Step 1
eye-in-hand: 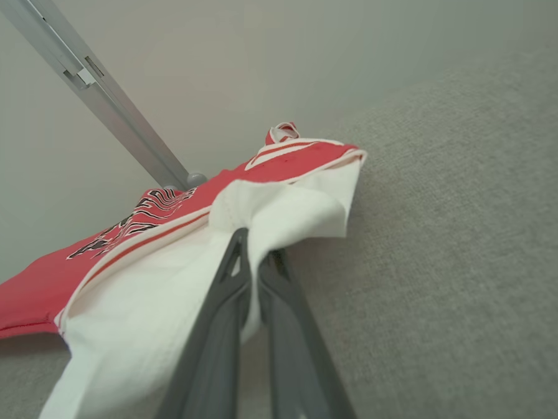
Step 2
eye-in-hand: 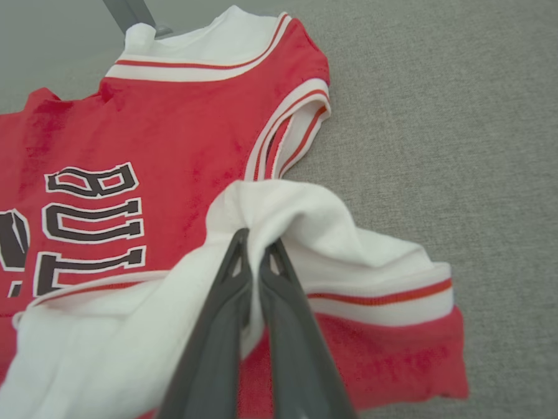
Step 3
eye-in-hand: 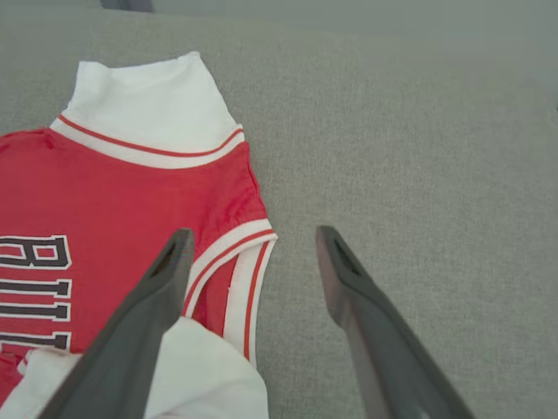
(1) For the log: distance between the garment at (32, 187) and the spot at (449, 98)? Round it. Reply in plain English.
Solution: Straight-line distance, the garment at (32, 187) to the spot at (449, 98): 37 centimeters.
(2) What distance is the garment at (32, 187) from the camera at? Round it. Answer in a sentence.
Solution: Measured from the camera, the garment at (32, 187) is 21 centimeters away.
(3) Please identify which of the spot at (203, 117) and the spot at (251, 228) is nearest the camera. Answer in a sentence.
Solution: From the camera's viewpoint, the closer of the spot at (203, 117) and the spot at (251, 228) is the spot at (251, 228).
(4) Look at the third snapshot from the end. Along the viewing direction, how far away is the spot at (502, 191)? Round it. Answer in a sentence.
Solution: Seen from the camera, the spot at (502, 191) lies at a depth of 15 centimeters.
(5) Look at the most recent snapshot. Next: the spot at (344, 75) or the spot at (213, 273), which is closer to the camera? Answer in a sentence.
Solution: Of the two, the spot at (344, 75) and the spot at (213, 273), the one nearest the camera is the spot at (213, 273).
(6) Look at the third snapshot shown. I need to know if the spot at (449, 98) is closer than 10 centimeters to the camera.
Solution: no
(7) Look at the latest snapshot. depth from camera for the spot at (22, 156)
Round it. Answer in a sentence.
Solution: The camera sees the spot at (22, 156) at a depth of 22 centimeters.
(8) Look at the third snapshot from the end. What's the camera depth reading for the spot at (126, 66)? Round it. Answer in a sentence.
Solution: From the lens, the spot at (126, 66) is about 47 centimeters away.
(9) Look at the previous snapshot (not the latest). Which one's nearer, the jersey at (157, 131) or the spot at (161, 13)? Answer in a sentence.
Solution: When the jersey at (157, 131) and the spot at (161, 13) are compared by distance to the camera, the closer is the jersey at (157, 131).
